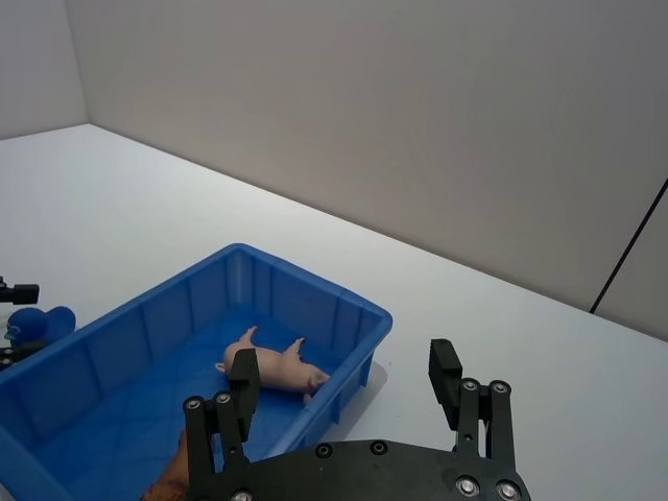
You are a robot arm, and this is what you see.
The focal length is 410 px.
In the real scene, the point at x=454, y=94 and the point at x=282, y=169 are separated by 29.1 centimetres, point to point.
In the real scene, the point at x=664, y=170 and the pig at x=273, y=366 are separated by 42.1 centimetres, point to point.
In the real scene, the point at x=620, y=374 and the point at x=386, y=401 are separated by 24.9 centimetres, point to point.
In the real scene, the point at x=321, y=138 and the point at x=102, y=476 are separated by 47.2 centimetres, point to point.
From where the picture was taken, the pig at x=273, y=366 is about 33.3 centimetres away.
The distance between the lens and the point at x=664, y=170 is 40.4 centimetres.
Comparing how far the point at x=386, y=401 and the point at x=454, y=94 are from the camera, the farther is the point at x=454, y=94.
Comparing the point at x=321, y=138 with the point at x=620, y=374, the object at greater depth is the point at x=321, y=138.
